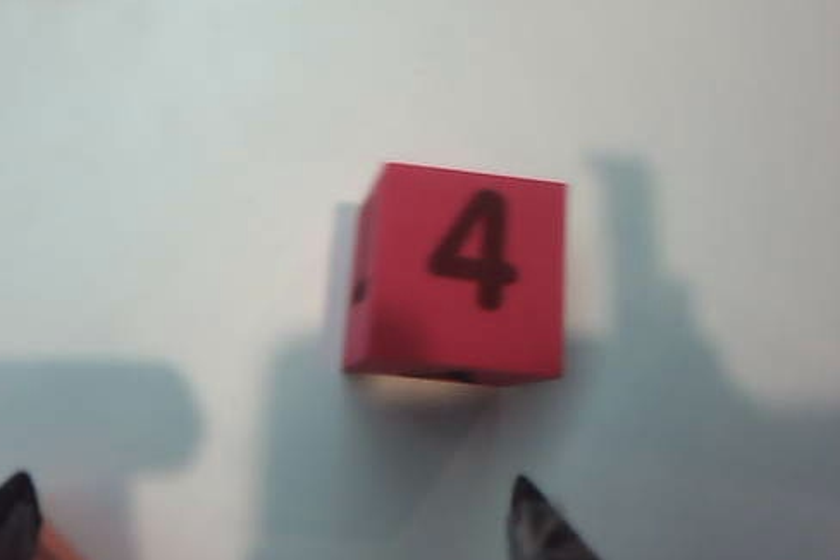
- Hey, is the red block @ (458,259) within 3.2 inches of your fingertips right now? (Y/N)
- N
